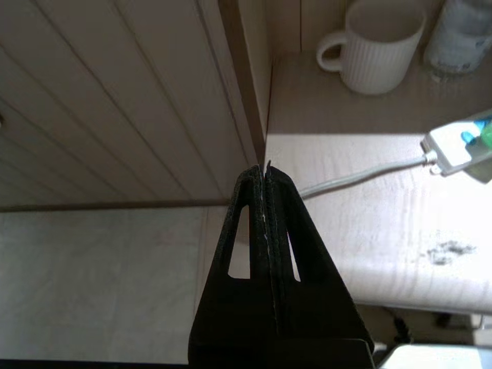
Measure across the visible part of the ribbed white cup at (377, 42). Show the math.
Actual size: about 9.6 cm
Edges: (345, 18), (408, 64)
Size in pixels = sqrt((408 - 345)^2 + (64 - 18)^2) = 78 px
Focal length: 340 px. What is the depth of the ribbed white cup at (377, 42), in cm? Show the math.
Distance = focal length * actual size / size in pixels = 340 * 9.6 / 78 = 41.8 cm
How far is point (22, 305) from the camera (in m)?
1.167
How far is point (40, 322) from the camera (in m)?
1.131
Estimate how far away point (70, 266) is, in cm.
117.6
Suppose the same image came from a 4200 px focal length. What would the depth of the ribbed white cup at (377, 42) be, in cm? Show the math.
Distance = focal length * actual size / size in pixels = 4200 * 9.6 / 78 = 516.9 cm
